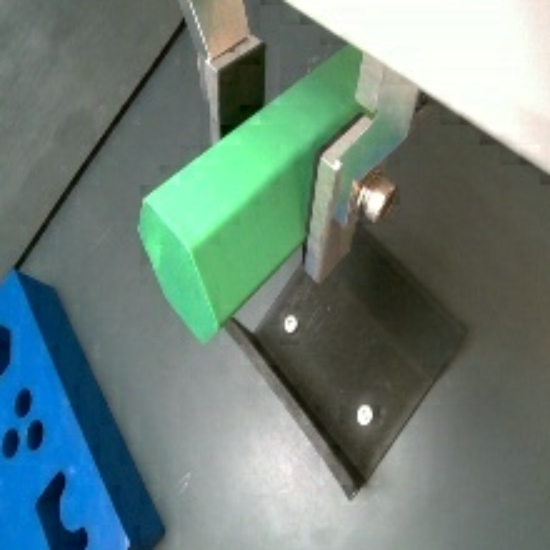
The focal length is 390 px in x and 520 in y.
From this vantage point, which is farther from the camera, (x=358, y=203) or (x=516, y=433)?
(x=516, y=433)

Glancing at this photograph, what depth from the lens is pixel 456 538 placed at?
258 millimetres

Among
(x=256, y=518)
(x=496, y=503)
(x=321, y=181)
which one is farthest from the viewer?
(x=256, y=518)

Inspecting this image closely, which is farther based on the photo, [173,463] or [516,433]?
[173,463]

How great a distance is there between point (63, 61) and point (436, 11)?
0.430m

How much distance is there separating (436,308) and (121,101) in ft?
1.159

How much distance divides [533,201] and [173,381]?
0.988 feet

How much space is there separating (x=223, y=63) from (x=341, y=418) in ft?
0.693

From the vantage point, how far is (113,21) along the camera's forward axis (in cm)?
40.2

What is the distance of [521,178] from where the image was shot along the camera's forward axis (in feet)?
0.985

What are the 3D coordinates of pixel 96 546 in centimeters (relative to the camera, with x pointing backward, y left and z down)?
(-27.0, 12.9, 14.7)

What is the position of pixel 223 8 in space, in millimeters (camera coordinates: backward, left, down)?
(-136, 18, -69)

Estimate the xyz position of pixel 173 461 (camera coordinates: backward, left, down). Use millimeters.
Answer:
(-322, 85, 118)

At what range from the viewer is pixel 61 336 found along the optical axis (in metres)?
0.354

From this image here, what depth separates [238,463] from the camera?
12.08 inches

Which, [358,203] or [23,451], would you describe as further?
[23,451]

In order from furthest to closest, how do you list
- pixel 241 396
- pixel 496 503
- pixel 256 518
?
1. pixel 241 396
2. pixel 256 518
3. pixel 496 503

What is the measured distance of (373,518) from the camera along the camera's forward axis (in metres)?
0.273

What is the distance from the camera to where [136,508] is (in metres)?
0.294

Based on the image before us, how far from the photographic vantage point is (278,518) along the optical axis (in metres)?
0.290

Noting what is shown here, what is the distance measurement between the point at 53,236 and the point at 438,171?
15.29 inches

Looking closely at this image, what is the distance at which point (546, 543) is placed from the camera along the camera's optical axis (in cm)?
24.5

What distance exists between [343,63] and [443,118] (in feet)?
0.658
